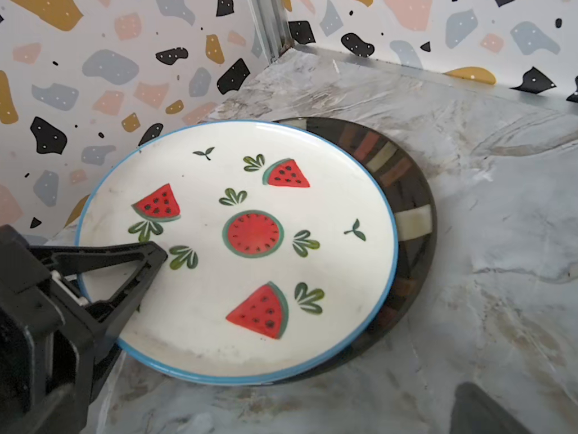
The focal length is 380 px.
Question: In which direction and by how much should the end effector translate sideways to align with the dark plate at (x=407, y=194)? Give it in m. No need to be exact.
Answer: 0.10m to the right

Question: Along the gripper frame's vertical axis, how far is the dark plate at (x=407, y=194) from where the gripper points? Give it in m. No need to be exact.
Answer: 0.04m down

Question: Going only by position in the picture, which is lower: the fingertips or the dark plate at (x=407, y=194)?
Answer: the fingertips

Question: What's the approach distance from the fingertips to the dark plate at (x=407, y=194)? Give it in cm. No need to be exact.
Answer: ~17cm

